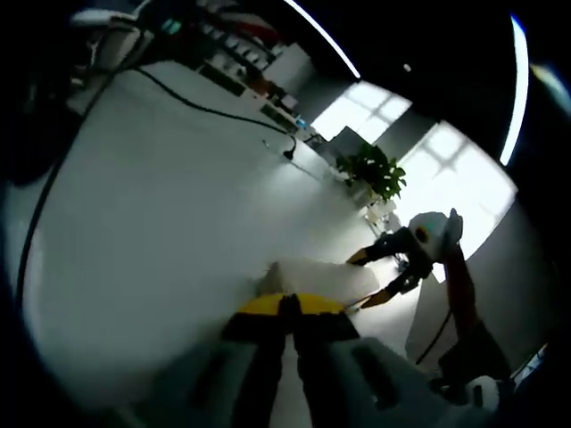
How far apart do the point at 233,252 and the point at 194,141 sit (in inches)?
7.38

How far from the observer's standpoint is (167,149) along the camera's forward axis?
180 mm

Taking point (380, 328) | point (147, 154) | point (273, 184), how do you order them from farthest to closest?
point (273, 184)
point (380, 328)
point (147, 154)

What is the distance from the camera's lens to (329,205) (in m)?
0.53

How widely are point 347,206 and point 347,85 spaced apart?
4.20m

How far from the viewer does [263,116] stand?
3.023 ft

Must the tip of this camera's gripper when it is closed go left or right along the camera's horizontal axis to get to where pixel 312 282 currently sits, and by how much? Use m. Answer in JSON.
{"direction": "right", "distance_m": 0.021}

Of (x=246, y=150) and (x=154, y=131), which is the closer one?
(x=154, y=131)

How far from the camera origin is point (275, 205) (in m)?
0.29

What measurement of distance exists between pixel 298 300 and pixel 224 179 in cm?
18.6

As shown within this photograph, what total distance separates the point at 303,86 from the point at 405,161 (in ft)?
11.64

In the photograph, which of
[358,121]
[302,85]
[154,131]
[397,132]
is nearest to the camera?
[154,131]

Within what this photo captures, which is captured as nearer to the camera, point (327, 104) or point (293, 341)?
point (293, 341)

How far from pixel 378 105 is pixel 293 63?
253.1 centimetres

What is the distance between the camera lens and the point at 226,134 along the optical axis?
34.8 centimetres

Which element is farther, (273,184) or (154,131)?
(273,184)

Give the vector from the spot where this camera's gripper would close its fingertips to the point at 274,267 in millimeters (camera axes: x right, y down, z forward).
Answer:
(-10, -7, 11)

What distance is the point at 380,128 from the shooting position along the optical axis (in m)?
2.80

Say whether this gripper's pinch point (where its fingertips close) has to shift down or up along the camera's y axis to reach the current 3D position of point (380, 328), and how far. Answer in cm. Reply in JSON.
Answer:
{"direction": "down", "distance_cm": 14.7}

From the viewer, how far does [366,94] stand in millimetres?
3146

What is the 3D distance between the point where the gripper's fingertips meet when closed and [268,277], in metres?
0.02

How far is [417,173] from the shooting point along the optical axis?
220.4 cm

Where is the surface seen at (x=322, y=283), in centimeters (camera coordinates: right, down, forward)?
(3.0, 7.0, 16.6)

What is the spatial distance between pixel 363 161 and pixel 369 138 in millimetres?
2291

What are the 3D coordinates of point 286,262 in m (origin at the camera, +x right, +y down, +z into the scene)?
(-0.003, 0.041, 0.142)

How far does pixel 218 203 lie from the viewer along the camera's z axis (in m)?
0.19

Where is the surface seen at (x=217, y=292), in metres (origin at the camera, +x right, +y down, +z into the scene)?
(-0.054, 0.060, 0.120)
